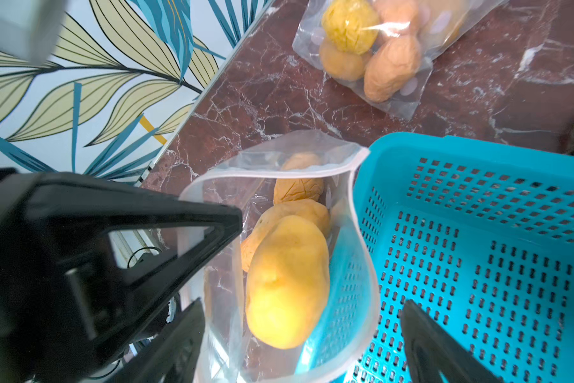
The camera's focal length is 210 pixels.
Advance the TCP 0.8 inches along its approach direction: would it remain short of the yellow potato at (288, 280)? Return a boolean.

true

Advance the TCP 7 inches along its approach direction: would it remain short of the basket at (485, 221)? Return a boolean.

false

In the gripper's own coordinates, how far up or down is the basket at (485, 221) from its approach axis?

2.0 inches down

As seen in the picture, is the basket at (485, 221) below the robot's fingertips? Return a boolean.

false

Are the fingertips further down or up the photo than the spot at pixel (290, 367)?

up

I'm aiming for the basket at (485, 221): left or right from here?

right

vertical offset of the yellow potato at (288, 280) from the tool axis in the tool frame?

1.3 inches down

